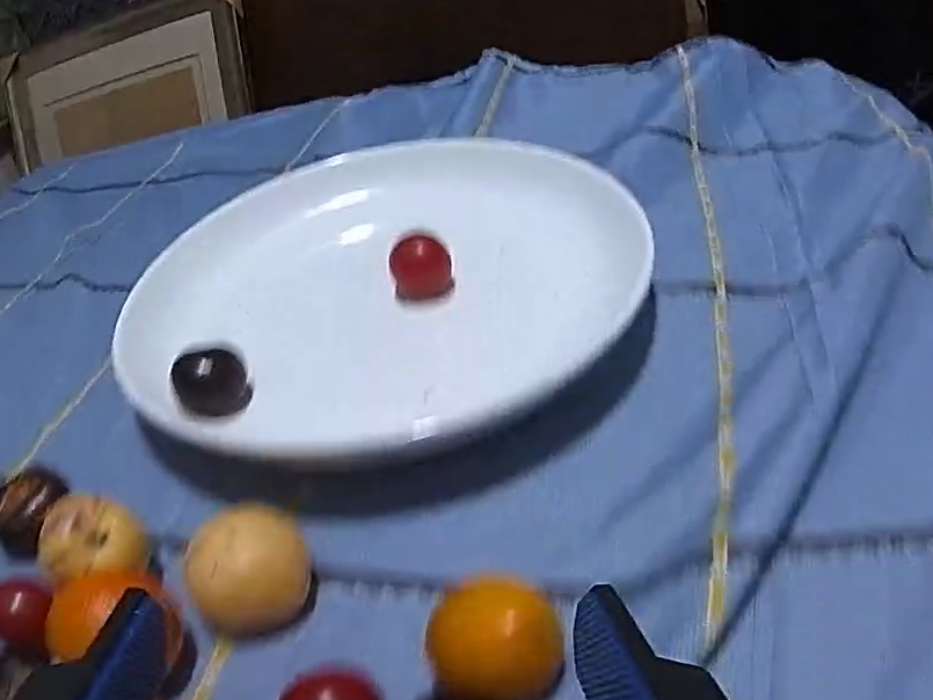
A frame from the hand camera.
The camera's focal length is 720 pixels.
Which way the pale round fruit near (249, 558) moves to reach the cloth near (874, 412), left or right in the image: right.
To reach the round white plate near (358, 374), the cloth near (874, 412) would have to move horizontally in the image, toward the left.
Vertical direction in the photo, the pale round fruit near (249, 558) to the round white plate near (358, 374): up.
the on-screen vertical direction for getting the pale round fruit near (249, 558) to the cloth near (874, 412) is up
